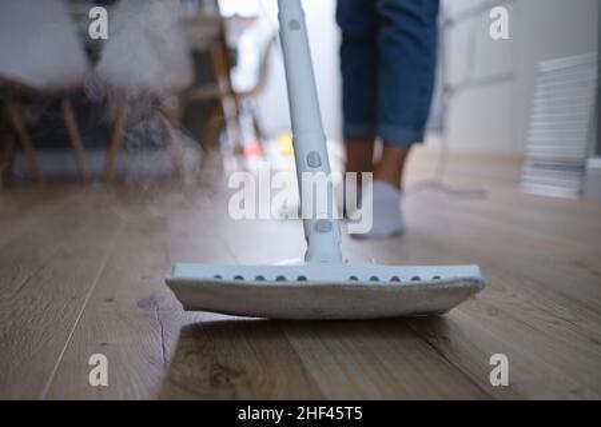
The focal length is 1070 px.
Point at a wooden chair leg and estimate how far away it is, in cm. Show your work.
Location: (75, 138)
Edges: (64, 98), (86, 180)
Span in the image = sqrt((86 - 64)**2 + (180 - 98)**2) = 85 px
Physical span ~ 33.4 cm
Distance from the camera = focal length * physical span / span in the image = 1070 * 33.4 / 85 = 420.4 cm
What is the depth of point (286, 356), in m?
1.510
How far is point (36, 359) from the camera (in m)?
1.508
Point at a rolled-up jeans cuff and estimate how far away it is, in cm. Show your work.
Location: (399, 135)
Edges: (378, 132), (422, 136)
Span in the image = sqrt((422 - 378)**2 + (136 - 132)**2) = 44 px
Physical span ~ 9.7 cm
Distance from the camera = focal length * physical span / span in the image = 1070 * 9.7 / 44 = 235.9 cm
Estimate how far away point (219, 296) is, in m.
1.545
